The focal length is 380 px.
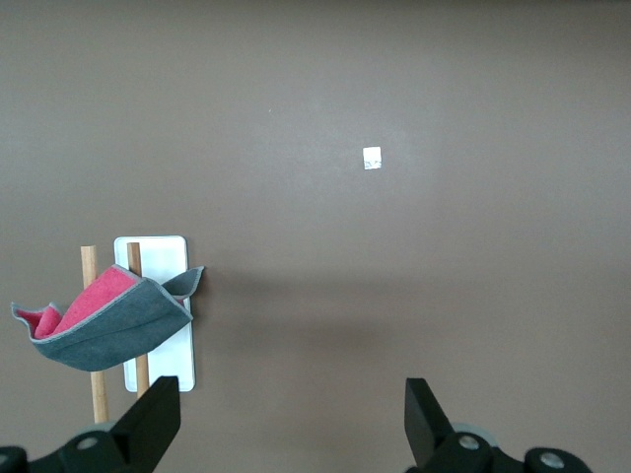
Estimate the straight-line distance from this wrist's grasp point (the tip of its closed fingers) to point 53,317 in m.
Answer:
0.411

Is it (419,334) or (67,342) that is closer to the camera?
(67,342)

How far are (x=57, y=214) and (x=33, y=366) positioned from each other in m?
0.247

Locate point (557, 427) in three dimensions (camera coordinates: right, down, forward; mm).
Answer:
(372, 290, 589)

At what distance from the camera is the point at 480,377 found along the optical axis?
1.916ft

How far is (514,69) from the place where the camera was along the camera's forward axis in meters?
0.539

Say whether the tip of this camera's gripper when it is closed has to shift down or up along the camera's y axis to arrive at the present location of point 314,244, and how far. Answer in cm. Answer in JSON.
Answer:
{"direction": "up", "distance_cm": 5.6}

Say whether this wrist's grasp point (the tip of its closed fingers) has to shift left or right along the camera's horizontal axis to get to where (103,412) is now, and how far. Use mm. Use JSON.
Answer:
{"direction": "left", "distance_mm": 255}

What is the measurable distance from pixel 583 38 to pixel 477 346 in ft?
1.528

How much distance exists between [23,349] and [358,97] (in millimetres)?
646

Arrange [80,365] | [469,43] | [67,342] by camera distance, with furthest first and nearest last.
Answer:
1. [469,43]
2. [80,365]
3. [67,342]

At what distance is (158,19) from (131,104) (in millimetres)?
127

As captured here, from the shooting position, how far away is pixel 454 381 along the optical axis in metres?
0.586

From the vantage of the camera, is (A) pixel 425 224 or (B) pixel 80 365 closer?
(B) pixel 80 365

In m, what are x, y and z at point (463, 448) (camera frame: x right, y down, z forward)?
(0.039, 0.055, 0.101)

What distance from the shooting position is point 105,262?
579mm

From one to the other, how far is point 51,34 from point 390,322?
2.133ft

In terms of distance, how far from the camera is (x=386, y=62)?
1.775ft

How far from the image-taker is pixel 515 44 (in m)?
0.535

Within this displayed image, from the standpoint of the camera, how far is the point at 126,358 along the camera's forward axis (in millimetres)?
464

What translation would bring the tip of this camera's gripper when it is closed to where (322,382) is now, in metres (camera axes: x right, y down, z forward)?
(0.017, 0.158, 0.426)

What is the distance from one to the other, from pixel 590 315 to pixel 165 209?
0.658 metres

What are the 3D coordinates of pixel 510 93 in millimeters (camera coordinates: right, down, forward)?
(274, -211, 542)

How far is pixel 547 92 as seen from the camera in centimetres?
54.1

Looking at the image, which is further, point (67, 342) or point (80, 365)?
point (80, 365)

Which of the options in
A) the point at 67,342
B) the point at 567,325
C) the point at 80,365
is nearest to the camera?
the point at 67,342

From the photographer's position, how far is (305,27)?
538 mm
